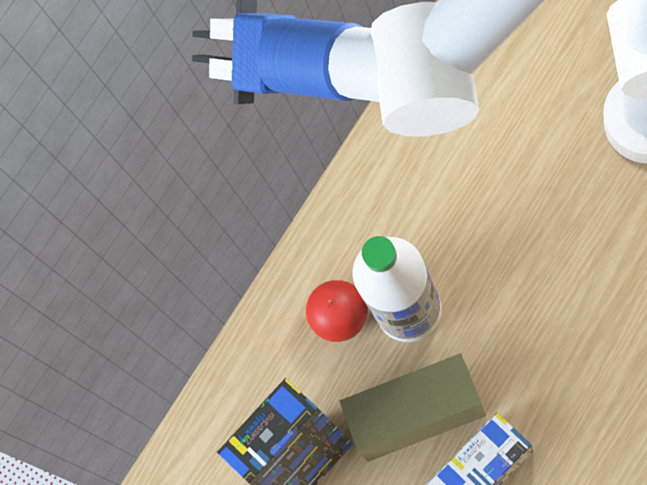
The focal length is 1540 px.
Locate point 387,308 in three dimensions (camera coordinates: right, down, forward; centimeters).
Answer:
(5.9, 6.0, 140.6)

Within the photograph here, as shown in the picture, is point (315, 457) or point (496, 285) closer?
point (315, 457)

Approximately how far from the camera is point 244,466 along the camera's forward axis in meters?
1.332

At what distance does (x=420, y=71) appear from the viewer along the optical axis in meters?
1.076

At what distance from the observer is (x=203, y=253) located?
2.278 metres

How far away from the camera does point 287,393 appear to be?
134.4 centimetres

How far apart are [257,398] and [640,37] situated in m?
0.526

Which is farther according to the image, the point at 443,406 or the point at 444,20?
the point at 443,406

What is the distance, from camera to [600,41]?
1.588 metres

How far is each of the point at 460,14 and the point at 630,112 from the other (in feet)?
1.526

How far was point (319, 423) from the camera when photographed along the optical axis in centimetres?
137.2

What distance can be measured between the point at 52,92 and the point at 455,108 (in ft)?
2.343

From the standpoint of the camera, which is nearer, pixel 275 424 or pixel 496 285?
pixel 275 424

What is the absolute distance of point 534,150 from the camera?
1.566 meters

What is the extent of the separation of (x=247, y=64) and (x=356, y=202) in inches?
15.76

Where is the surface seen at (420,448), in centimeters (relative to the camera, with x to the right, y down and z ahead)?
(9.4, 20.1, 149.8)

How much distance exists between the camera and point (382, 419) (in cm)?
145.0
